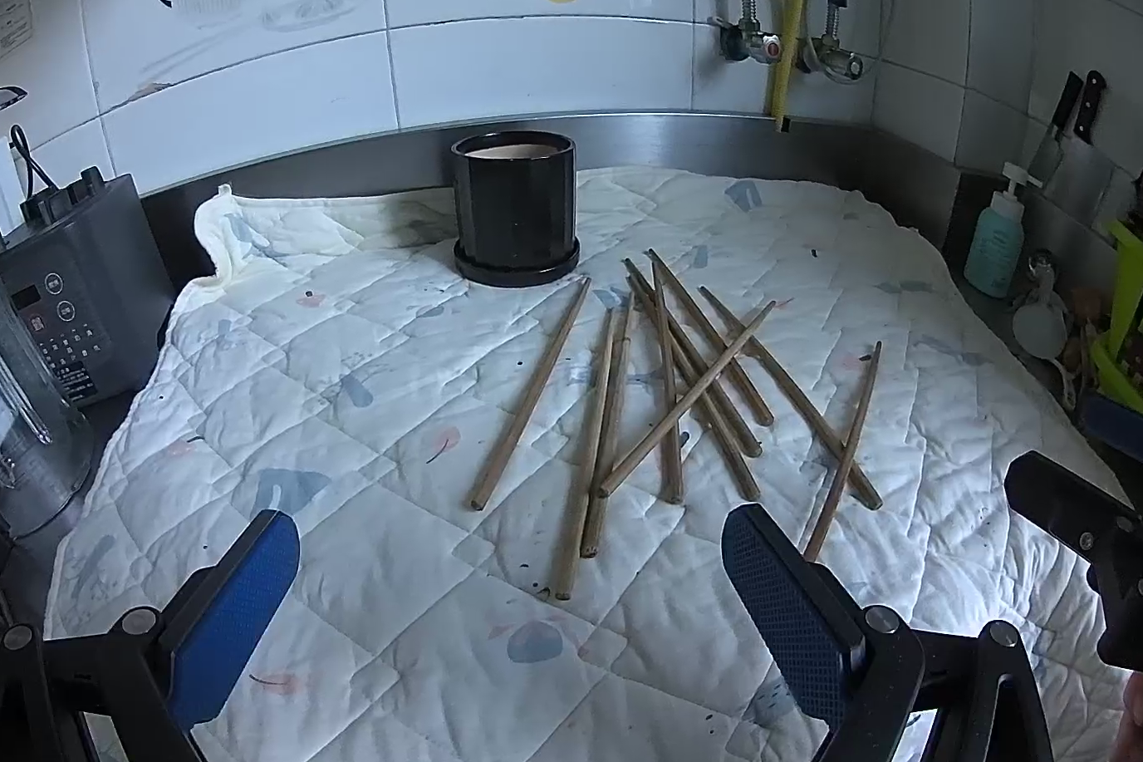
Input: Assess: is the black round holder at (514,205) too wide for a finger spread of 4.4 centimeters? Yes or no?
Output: Yes.
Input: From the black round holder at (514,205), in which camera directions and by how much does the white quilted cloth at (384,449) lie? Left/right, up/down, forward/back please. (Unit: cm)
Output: left: 7.7, then down: 17.4, then back: 10.4
